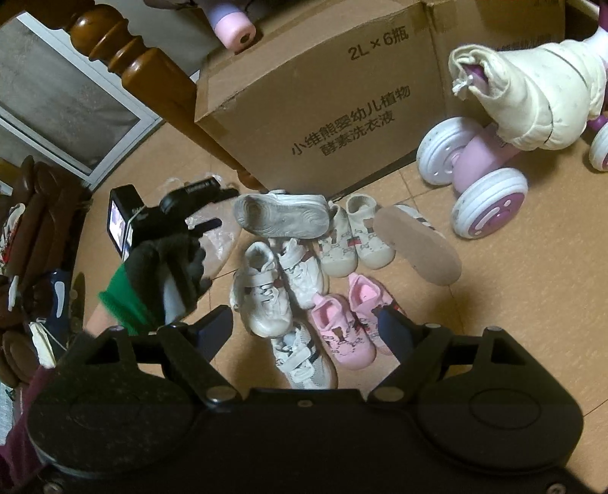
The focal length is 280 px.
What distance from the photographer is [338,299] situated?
42.8 centimetres

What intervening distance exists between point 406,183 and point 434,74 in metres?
0.218

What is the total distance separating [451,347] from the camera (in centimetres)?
7.8

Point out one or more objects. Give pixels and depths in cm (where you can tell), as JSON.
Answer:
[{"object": "cardboard box", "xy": [323, 114], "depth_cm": 38.1}, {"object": "green cuff", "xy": [126, 303]}, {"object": "grey sole", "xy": [281, 217], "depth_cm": 47.1}, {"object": "brown-soled overturned shoe", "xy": [418, 247], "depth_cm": 40.1}, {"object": "pink ride-on toy", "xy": [486, 171], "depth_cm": 32.3}, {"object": "white-grey sneaker", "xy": [304, 357], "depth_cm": 42.4}]

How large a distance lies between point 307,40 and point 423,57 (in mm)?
168

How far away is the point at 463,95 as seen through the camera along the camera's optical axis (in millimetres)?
258

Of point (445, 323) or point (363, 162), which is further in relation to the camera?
point (363, 162)

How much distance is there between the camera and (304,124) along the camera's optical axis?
15.30 inches

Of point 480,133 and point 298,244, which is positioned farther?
point 298,244

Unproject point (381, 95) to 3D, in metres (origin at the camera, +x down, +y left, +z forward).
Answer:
(-0.225, -0.114, 0.371)

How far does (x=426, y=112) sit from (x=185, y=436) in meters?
0.508

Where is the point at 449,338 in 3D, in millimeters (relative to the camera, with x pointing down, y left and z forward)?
(30, -47, 80)

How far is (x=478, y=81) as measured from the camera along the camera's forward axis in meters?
0.214

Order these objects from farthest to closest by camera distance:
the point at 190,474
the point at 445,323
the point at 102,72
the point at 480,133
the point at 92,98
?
the point at 92,98
the point at 102,72
the point at 445,323
the point at 480,133
the point at 190,474

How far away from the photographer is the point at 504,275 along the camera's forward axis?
0.368m

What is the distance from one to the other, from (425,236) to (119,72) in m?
0.539

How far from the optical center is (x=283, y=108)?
356mm

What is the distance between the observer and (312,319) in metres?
0.491
